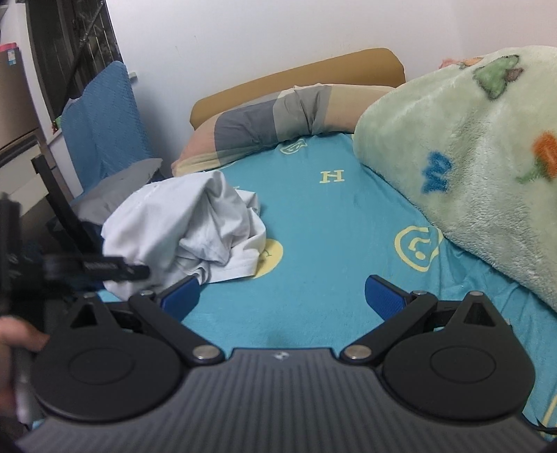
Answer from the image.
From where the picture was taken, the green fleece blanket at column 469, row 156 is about 22.8 centimetres away.
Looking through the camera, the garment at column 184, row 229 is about 27.4 centimetres away.
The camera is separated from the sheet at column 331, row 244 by 29.8 centimetres.
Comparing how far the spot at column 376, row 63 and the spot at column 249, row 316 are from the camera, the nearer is the spot at column 249, row 316.
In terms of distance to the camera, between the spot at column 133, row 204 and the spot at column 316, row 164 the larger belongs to the spot at column 316, row 164.
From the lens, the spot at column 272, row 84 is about 86.4 centimetres away.
